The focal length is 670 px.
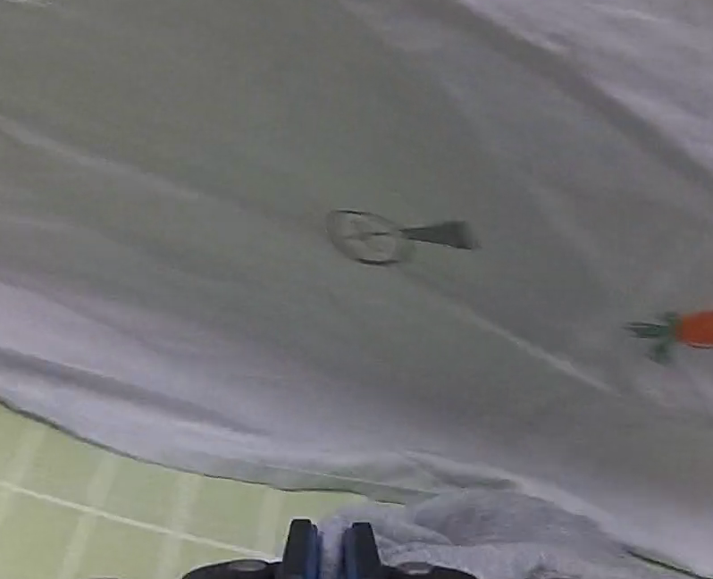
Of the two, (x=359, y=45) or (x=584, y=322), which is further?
(x=584, y=322)

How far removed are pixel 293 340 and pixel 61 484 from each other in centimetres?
12.3

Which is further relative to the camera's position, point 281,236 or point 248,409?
point 248,409

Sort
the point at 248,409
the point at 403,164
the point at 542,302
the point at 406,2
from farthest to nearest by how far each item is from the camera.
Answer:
the point at 248,409 → the point at 542,302 → the point at 403,164 → the point at 406,2

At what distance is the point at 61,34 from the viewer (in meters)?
0.216

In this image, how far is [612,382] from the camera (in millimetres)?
277

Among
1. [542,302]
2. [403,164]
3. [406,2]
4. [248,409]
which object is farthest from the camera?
[248,409]

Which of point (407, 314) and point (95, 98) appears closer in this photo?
point (95, 98)

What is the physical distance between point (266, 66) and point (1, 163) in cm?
14.0

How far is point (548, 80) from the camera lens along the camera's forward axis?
19.2 cm

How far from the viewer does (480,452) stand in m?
0.311

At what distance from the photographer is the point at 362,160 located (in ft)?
0.748

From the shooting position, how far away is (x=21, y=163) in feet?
0.863

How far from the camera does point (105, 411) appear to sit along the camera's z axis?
29.5 centimetres

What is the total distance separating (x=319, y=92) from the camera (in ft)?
0.695

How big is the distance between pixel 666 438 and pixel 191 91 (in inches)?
10.19

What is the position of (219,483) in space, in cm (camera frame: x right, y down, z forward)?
(-6.2, 8.7, 28.5)

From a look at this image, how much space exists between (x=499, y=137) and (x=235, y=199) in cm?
10.5

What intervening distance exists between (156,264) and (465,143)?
148mm

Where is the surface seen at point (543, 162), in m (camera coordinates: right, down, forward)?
(0.061, -0.043, 0.212)

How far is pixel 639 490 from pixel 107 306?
11.17 inches

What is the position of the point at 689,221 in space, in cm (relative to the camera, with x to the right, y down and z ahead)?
(11.8, -2.7, 21.5)

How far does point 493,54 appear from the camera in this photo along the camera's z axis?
19.0 cm
